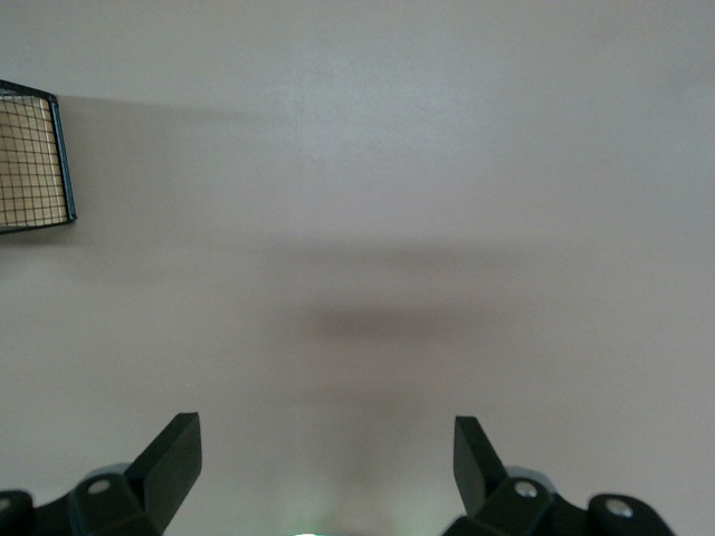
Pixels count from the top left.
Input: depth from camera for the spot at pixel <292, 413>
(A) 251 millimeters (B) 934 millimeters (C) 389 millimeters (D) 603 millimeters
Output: (D) 603 millimeters
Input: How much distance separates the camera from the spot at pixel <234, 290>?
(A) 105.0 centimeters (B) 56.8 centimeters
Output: (B) 56.8 centimeters
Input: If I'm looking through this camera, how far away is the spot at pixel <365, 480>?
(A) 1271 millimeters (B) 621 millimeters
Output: (B) 621 millimeters
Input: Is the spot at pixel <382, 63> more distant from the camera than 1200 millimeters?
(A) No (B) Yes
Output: (A) No
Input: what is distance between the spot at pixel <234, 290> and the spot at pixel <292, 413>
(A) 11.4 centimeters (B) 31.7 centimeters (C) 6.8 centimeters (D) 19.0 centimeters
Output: (D) 19.0 centimeters
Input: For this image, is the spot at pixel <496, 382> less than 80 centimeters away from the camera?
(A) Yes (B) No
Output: (A) Yes
